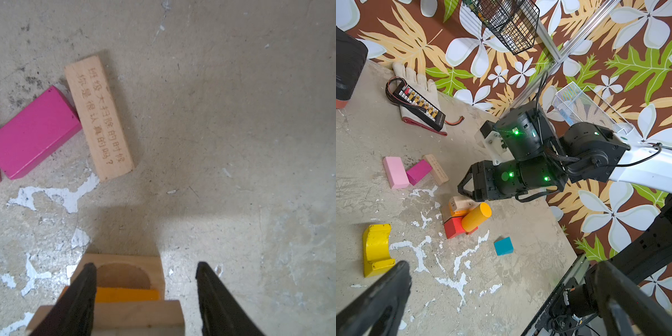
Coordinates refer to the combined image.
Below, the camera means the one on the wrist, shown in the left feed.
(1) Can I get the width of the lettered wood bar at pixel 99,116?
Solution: About 2.5cm.
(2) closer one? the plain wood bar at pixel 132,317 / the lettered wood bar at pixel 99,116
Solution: The plain wood bar.
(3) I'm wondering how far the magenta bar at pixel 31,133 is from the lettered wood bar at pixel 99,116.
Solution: About 4.6cm.
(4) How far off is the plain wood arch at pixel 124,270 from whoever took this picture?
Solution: About 13.1cm.
